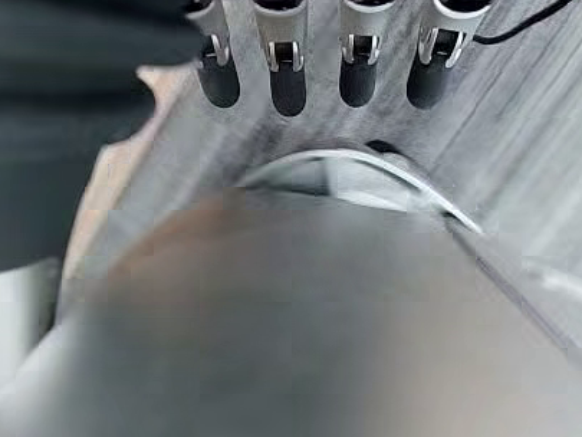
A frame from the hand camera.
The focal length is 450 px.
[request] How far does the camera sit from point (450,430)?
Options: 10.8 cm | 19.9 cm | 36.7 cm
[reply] 10.8 cm
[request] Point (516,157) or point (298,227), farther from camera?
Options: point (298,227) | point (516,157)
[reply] point (516,157)
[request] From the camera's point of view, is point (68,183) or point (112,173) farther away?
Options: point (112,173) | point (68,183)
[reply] point (112,173)
